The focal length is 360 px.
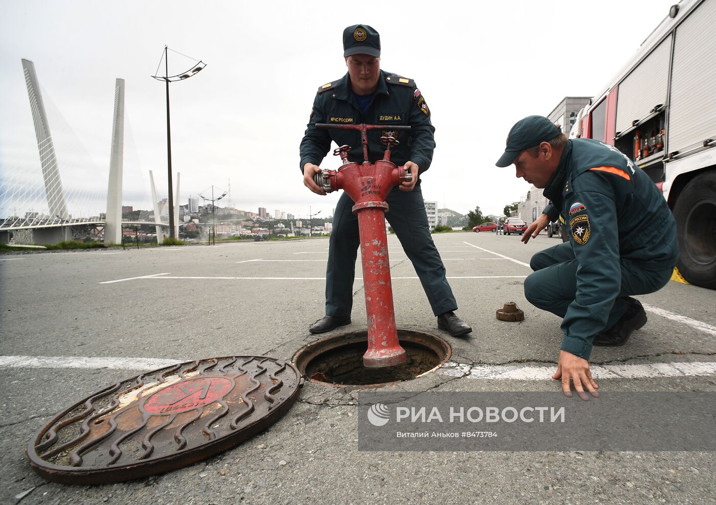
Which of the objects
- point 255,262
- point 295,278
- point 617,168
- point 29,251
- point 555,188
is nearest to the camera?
point 617,168

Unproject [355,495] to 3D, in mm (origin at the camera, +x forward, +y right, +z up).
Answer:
(1025, -6, -686)

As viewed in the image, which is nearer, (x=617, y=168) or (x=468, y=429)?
(x=468, y=429)

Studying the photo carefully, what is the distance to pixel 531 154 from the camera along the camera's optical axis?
6.43ft

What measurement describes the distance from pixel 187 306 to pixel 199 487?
2813mm

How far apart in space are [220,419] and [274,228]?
58065 mm

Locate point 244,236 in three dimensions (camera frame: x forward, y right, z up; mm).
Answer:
(47812, -14967, 2119)

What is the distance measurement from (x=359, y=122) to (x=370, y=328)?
4.68 ft

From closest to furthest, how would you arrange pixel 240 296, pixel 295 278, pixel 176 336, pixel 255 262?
pixel 176 336, pixel 240 296, pixel 295 278, pixel 255 262

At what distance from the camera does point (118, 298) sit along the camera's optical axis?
403cm

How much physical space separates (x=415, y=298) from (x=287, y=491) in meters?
2.84

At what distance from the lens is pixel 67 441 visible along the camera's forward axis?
130 cm

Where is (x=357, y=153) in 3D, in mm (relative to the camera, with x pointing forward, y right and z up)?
(2623, -6, 718)

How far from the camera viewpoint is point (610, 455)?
1147mm

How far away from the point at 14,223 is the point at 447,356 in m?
28.7

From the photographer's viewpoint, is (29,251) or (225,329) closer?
(225,329)

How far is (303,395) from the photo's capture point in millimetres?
1646

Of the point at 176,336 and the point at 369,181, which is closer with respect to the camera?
the point at 369,181

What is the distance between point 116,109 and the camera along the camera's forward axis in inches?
978

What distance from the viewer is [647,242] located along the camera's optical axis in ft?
6.33

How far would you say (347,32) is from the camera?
223 centimetres

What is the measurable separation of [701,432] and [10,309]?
5234mm

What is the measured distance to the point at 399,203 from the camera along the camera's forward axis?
2.63 m
